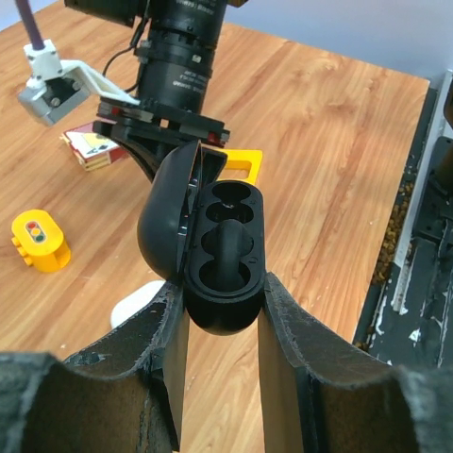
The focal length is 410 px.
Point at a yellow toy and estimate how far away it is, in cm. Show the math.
Position in the image: (40, 241)
Edge pixels: (22, 214), (58, 269)
Span in the image = sqrt((58 - 22)^2 + (269 - 214)^2) = 66 px
Real span ≈ 6.8 cm
Distance = focal length * real span / span in the image = 410 * 6.8 / 66 = 42.2 cm
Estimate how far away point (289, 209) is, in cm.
48.6
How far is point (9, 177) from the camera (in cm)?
49.0
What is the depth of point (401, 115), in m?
0.62
